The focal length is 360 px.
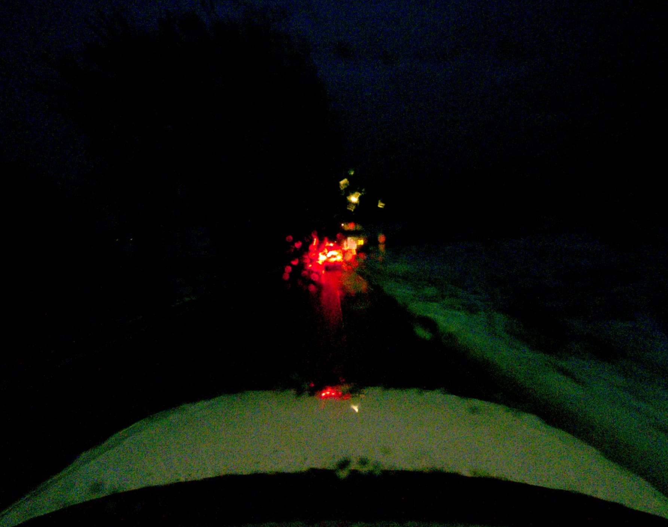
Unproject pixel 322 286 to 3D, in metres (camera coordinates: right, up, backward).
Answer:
(-0.44, -0.89, -14.69)

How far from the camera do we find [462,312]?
7729 mm

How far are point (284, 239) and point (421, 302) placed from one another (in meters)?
42.4

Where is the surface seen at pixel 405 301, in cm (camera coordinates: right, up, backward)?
(195, -101, -985)

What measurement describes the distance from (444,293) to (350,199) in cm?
3929

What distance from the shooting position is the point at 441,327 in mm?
6432

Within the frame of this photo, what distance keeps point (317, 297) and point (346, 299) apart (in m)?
1.02

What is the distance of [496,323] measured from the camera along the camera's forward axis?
22.6 feet

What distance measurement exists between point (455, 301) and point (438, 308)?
1.63 meters

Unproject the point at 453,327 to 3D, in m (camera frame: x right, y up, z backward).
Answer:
(2.06, -1.09, -6.29)

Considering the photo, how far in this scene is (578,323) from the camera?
7.30 m

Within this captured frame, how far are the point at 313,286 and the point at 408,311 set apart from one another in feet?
22.5

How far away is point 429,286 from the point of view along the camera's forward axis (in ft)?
47.9

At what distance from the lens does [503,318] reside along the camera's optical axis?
23.8 ft

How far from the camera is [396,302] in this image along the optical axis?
9637 millimetres

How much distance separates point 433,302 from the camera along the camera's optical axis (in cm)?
914

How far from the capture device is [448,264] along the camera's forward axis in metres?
30.3
